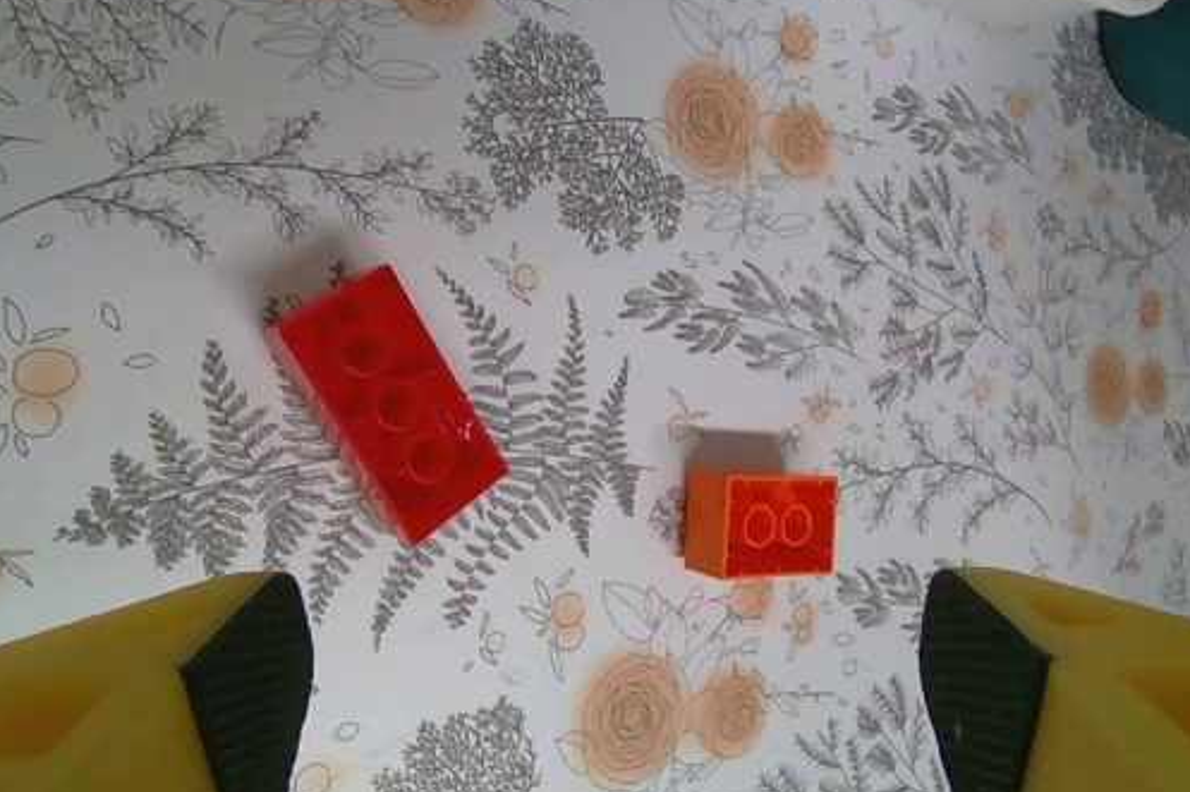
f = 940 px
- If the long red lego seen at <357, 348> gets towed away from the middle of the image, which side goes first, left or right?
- Left.
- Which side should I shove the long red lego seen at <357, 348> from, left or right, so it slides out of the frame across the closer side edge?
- Right.
